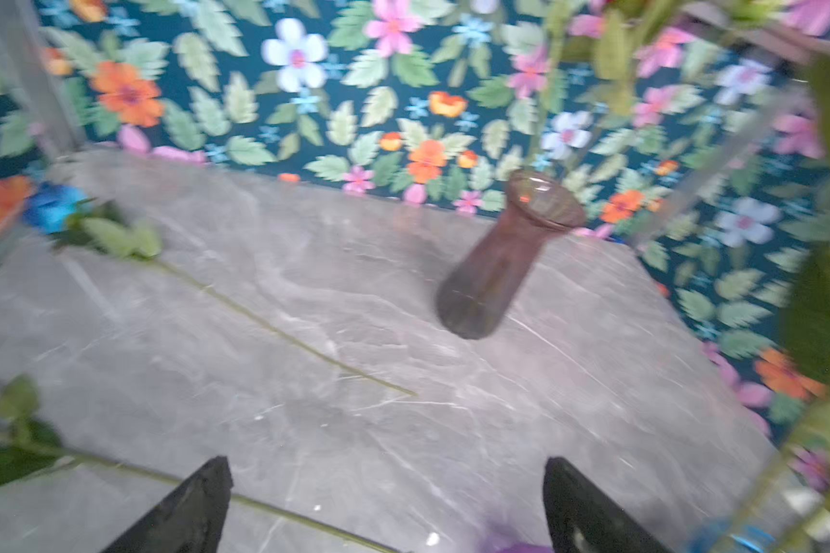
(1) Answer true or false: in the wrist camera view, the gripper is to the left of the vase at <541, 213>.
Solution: True
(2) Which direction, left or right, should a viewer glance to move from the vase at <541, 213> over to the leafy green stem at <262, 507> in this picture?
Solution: Left
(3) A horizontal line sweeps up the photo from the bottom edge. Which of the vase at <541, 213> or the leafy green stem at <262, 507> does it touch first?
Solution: The leafy green stem
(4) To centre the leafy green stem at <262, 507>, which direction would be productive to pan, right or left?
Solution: Left
